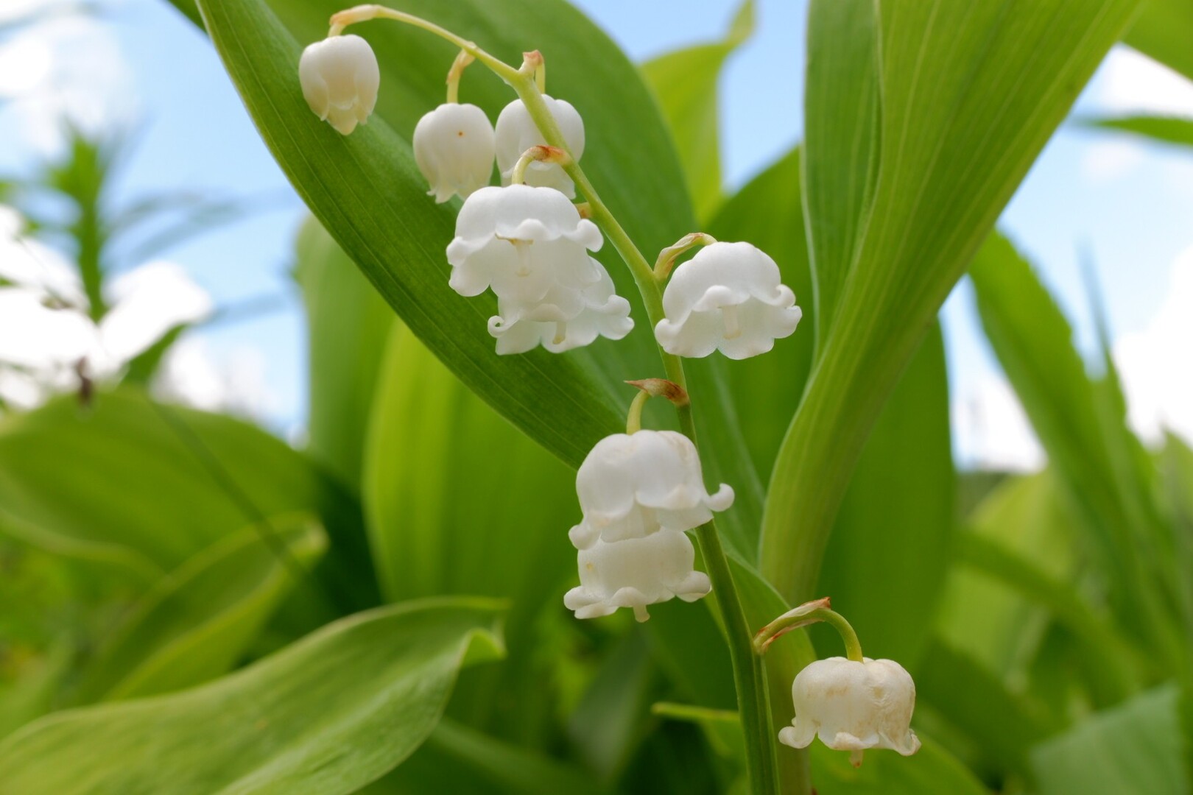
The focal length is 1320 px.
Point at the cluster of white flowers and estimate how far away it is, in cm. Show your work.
Pixel: (586, 310)
Endpoints: (371, 6), (866, 745)
Size in pixels = √((866 − 371)² + (745 − 6)²) = 889 px
Actual size ≈ 5.2 cm
Distance = focal length × actual size ÷ size in pixels = 1320 × 5.2 ÷ 889 = 7.7 cm
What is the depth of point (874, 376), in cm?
9.3
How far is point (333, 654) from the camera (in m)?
0.110
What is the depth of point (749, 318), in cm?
8.0
